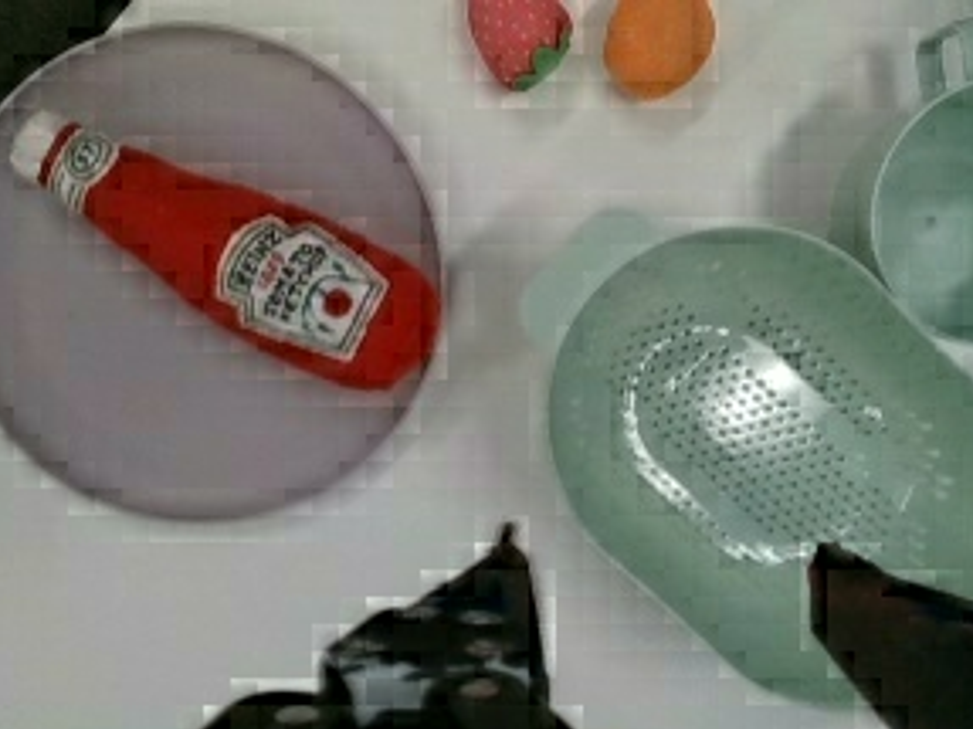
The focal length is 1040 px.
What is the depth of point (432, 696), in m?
0.109
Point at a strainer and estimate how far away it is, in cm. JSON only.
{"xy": [795, 425], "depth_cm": 53.7}
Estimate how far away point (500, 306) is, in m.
0.567
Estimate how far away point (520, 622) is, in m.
0.130
